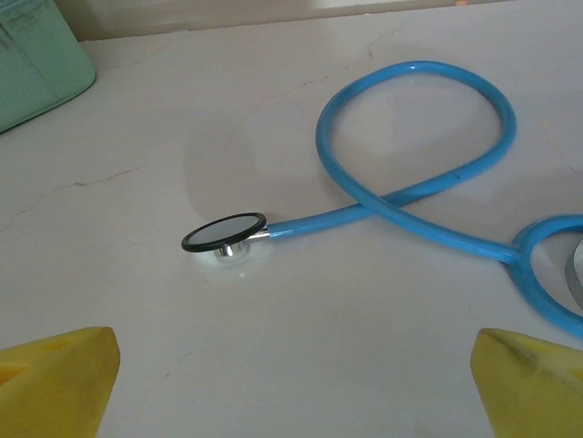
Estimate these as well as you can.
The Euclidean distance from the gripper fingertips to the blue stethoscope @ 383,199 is 12.5 cm.
